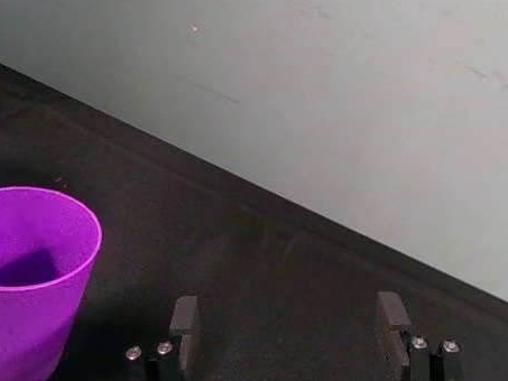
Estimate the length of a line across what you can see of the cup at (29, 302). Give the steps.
Actual size ≈ 9.7 cm
Opposite edges: (3, 188), (47, 378)
Size in pixels = √((47 − 3)² + (378 − 188)²) = 195 px
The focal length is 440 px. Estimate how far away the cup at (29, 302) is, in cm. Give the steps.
Depth = focal length × actual size / size in pixels = 440 × 9.7 / 195 = 21.9 cm
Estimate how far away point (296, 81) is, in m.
0.707
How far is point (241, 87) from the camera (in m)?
0.740
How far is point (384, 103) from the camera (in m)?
0.678
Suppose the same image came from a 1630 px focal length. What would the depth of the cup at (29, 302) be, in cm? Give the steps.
Depth = focal length × actual size / size in pixels = 1630 × 9.7 / 195 = 81.1 cm
